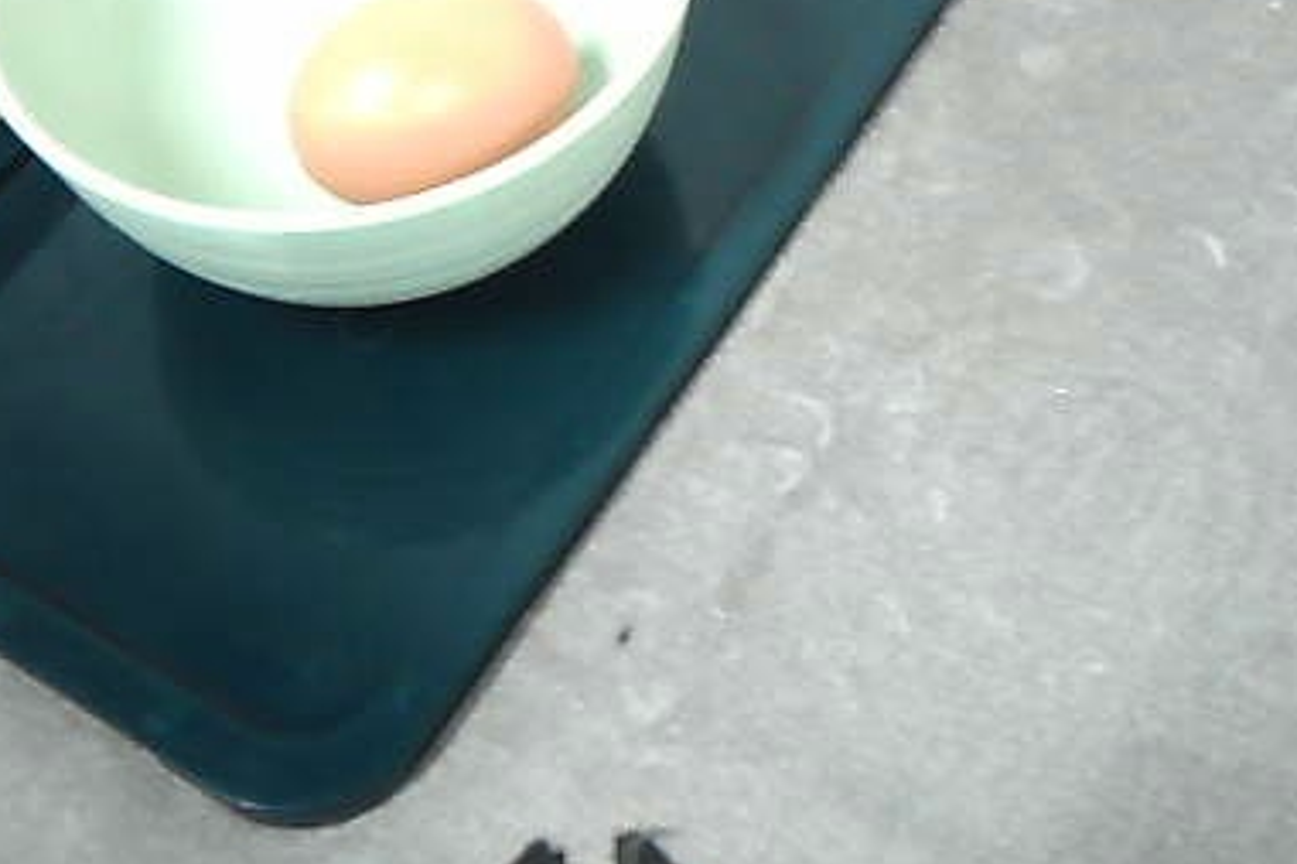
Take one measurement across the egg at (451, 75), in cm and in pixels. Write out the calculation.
Real size ≈ 5.5 cm
Edge pixels: (293, 128), (565, 37)
Size in pixels = √((565 - 293)² + (128 - 37)²) = 287 px
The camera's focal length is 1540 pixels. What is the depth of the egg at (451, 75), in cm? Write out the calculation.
Distance from the camera = focal length × real size / size in pixels = 1540 × 5.5 / 287 = 29.5 cm
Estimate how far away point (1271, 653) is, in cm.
27.2
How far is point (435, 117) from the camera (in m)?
0.283
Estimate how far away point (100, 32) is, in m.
0.305
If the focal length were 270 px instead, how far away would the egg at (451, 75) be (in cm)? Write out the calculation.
Distance from the camera = focal length × real size / size in pixels = 270 × 5.5 / 287 = 5.2 cm
